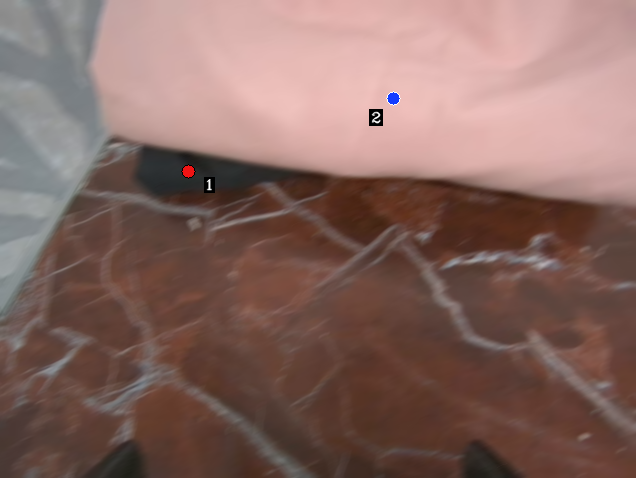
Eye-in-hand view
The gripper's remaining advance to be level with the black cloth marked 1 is 13.1 centimeters.
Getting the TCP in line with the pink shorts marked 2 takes 4.3 centimeters right and 9.3 centimeters up.
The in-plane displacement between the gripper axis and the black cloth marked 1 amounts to 6.6 centimeters left and 5.9 centimeters up.
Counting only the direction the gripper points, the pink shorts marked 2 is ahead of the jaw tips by 10.5 centimeters.
